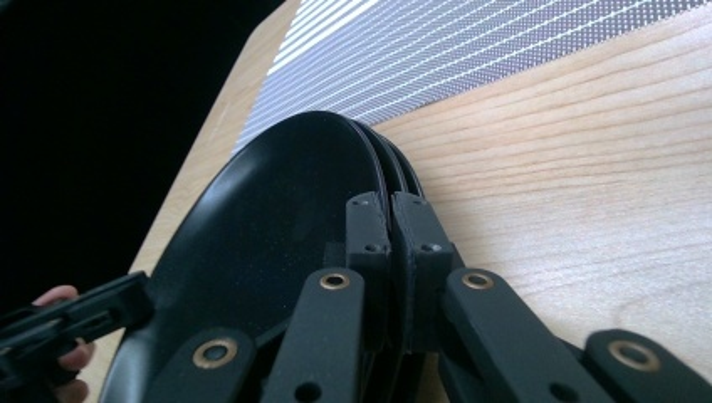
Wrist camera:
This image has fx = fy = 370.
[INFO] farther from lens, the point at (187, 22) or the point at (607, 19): the point at (187, 22)
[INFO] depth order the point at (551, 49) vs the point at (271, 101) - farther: the point at (271, 101)
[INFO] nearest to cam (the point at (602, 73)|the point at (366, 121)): the point at (602, 73)
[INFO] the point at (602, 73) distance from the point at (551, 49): 0.029 m
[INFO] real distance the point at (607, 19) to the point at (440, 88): 0.079 m
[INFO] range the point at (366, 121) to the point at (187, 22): 1.233 m
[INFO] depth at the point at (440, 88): 0.203 m
